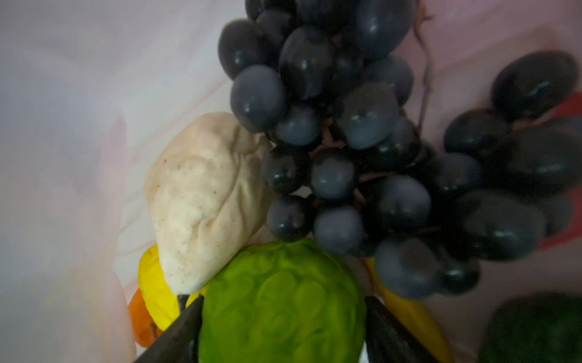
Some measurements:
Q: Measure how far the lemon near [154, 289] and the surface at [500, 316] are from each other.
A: 0.168 m
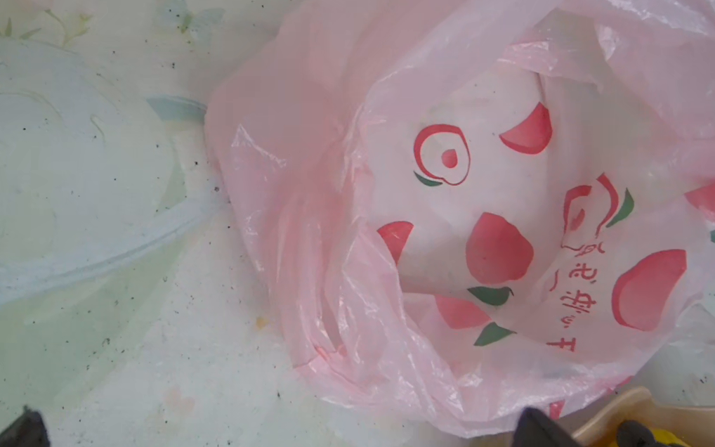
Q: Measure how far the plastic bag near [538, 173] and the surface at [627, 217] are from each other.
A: 0.066 m
